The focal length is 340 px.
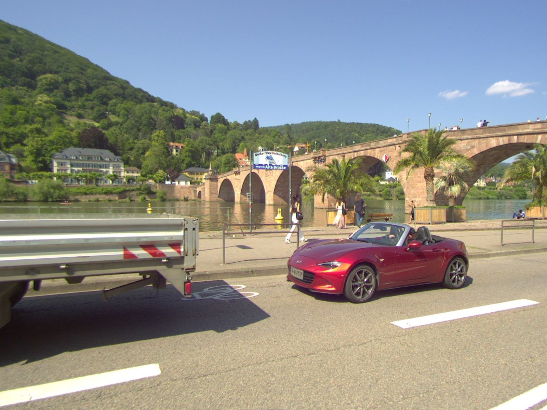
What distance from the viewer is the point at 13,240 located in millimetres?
3030

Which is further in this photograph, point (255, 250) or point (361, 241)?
point (255, 250)

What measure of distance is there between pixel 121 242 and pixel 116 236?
8cm

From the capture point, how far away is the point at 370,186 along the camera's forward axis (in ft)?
67.0

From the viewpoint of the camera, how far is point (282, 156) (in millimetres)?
13681

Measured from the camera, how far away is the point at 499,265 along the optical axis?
8421 millimetres

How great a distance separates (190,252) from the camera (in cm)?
375

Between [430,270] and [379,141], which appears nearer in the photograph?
[430,270]

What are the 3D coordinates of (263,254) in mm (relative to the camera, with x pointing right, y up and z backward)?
(-254, -1269, -8991)

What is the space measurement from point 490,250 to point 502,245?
1.18 m

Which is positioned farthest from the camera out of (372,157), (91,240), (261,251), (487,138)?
(372,157)

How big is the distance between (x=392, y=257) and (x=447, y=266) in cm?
149

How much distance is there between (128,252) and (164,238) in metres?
0.38

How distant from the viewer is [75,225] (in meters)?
5.42

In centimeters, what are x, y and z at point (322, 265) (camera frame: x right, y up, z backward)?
(79, -92, -532)

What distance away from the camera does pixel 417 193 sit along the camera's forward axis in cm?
5248

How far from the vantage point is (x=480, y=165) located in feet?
165

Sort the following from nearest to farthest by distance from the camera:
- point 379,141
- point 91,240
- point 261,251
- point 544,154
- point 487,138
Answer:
point 91,240 → point 261,251 → point 544,154 → point 487,138 → point 379,141

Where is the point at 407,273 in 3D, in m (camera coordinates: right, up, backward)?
(2.37, -1.17, -5.89)

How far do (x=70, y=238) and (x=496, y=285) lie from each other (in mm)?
7092

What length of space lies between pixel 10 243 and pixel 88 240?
60cm

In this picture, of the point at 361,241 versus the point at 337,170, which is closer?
the point at 361,241

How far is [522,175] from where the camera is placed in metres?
24.6
